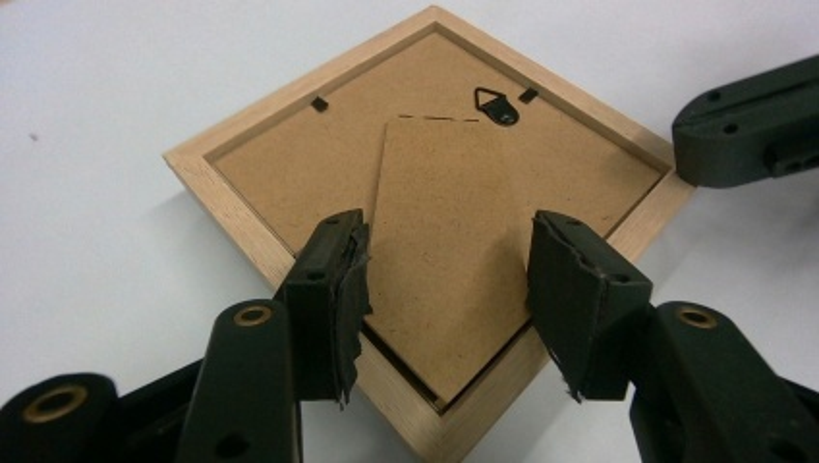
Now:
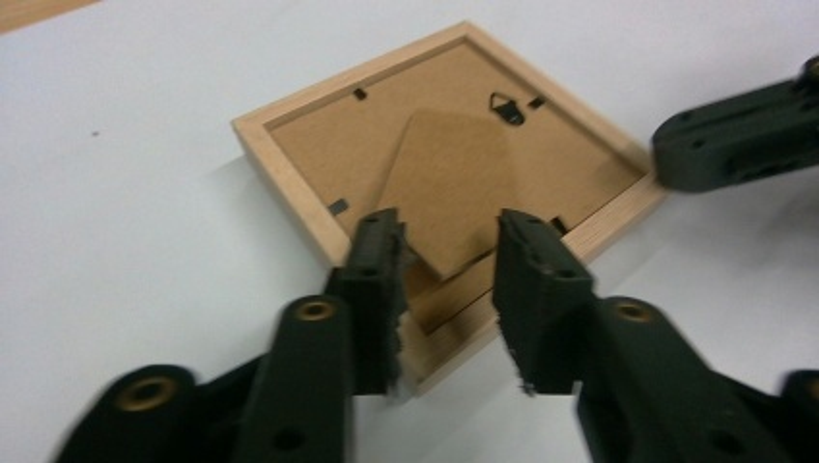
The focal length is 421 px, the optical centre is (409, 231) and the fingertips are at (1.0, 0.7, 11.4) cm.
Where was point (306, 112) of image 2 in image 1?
[256, 134]
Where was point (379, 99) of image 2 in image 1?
[344, 108]
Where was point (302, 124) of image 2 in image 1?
[252, 150]
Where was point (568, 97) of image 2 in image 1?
[564, 85]
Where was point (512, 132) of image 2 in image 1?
[506, 133]
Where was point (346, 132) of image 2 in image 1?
[308, 153]
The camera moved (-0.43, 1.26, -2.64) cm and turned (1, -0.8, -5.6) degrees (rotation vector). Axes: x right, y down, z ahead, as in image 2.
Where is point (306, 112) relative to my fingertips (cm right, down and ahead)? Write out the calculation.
Same point in image 1: (256, 134)
Lens distortion: small
Corrected for the turn = (256, 134) rotated by (-1, 0.8, 5.6) degrees = (273, 128)
Shift in x = 273 - 306 = -33 px
Pixels from centre = 273 - 409 = -136 px
Depth = (focal length * move right - pixels from centre * move ahead) / shift = (421 * (-0.43) - (-136) * (-2.64)) / (-33) = (-181.03 - 359.04) / (-33) = -540.07 / (-33) = 16.4 cm
Right of the camera = (x - centre x) * depth / focal length = (306 - 409) * 16.4 / 421 = -4.0 cm
Down from the camera = (y - centre y) * depth / focal length = (112 - 231) * 16.4 / 421 = -4.6 cm
Offset = (right, down, depth) - fingertips = (-4.0, -4.6, 16.4) - (1.0, 0.7, 11.4) = (-5.0, -5.3, 5.0) cm
If I closed now, would that point be between the fingertips? no
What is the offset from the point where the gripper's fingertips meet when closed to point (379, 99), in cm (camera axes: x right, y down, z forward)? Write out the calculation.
Same point in image 1: (344, 108)
Lens distortion: small
Corrected for the turn = (344, 108) rotated by (-1, 0.8, 5.6) degrees = (362, 111)
Shift in x = 362 - 379 = -17 px
Pixels from centre = 362 - 409 = -47 px
Depth = (focal length * move right - pixels from centre * move ahead) / shift = (421 * (-0.43) - (-47) * (-2.64)) / (-17) = (-181.03 - 124.08) / (-17) = -305.11 / (-17) = 17.9 cm
Right of the camera = (x - centre x) * depth / focal length = (379 - 409) * 17.9 / 421 = -1.3 cm
Down from the camera = (y - centre y) * depth / focal length = (99 - 231) * 17.9 / 421 = -5.6 cm
Offset = (right, down, depth) - fingertips = (-1.3, -5.6, 17.9) - (1.0, 0.7, 11.4) = (-2.3, -6.3, 6.5) cm
If I closed now, would that point be between the fingertips? no
